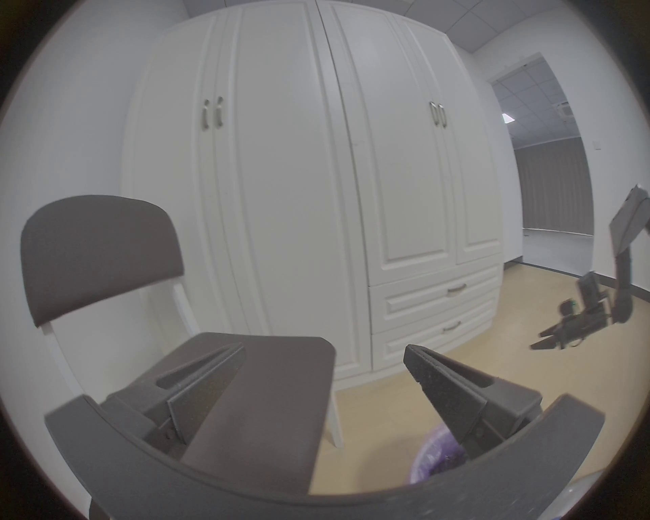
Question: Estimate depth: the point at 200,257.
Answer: Maybe 449 millimeters.

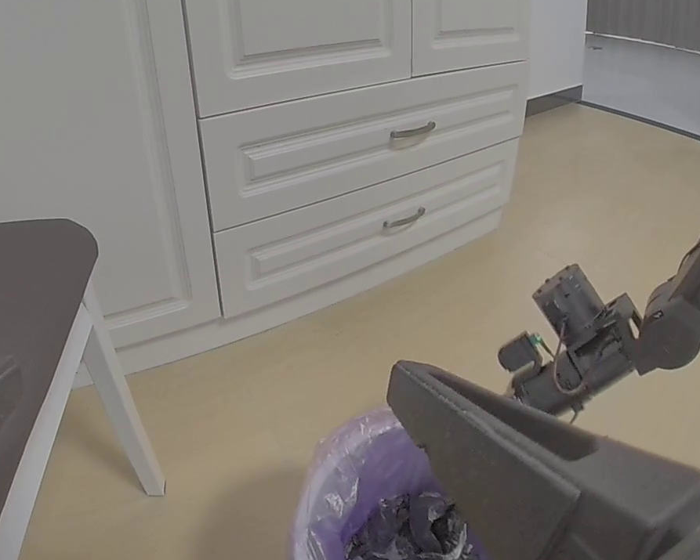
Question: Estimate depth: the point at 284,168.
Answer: Maybe 611 millimeters.

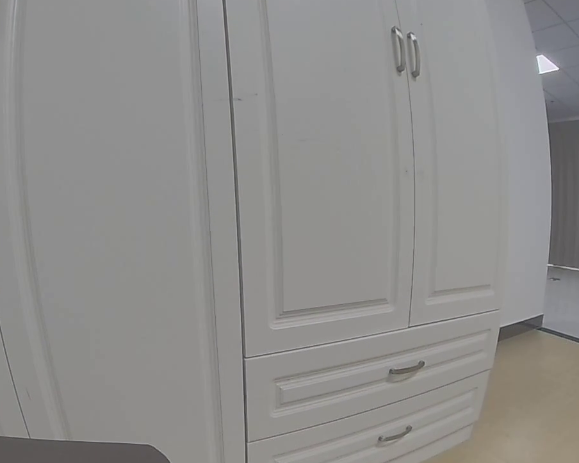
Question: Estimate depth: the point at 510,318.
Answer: Maybe 1870 millimeters.

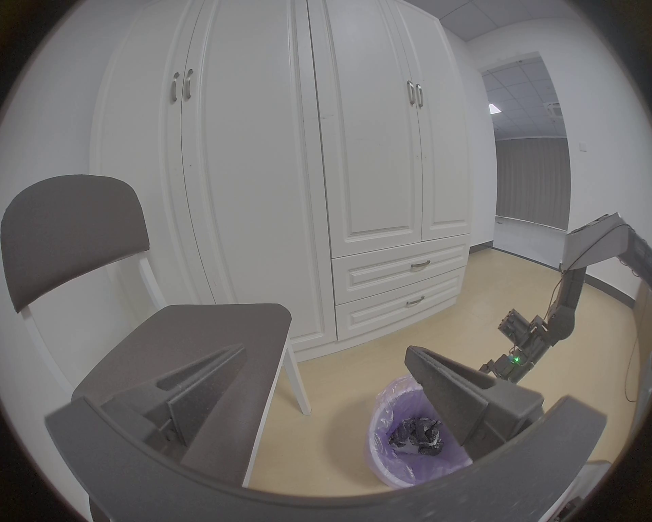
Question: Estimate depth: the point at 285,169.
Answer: Maybe 452 millimeters.

